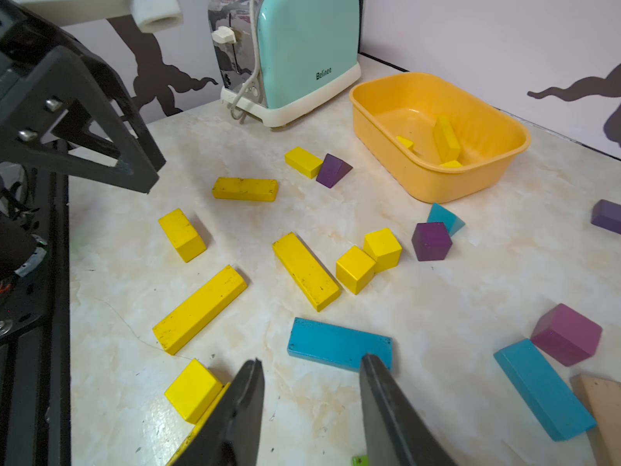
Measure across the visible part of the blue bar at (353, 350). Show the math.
Actual size ≈ 9.0 cm
Edge pixels: (290, 336), (392, 359)
Size in the image = √((392 - 290)² + (359 - 336)²) = 105 px
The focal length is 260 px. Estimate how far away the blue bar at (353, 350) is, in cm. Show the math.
Distance = focal length · actual size / size in the image = 260 · 9.0 / 105 = 22.3 cm
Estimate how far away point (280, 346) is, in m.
0.248
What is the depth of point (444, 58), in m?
0.571
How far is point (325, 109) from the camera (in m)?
0.528
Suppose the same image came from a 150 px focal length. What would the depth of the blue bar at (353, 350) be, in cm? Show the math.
Distance = focal length · actual size / size in the image = 150 · 9.0 / 105 = 12.9 cm
